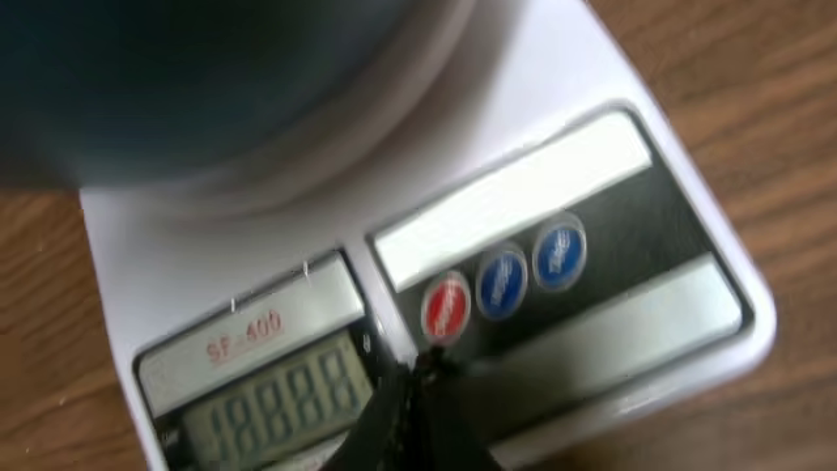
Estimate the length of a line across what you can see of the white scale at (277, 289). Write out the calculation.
Real size ≈ 15.2 cm
Opposite edges: (122, 385), (680, 146)
Size in pixels = sqrt((680 - 122)^2 + (385 - 146)^2) = 607 px
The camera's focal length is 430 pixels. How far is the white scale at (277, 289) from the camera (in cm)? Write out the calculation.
Depth = focal length * real size / size in pixels = 430 * 15.2 / 607 = 10.8 cm
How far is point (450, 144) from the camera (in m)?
0.102
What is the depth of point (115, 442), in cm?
13.6
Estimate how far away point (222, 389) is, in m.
0.108
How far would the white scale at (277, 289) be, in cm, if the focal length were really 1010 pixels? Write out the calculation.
Depth = focal length * real size / size in pixels = 1010 * 15.2 / 607 = 25.3 cm
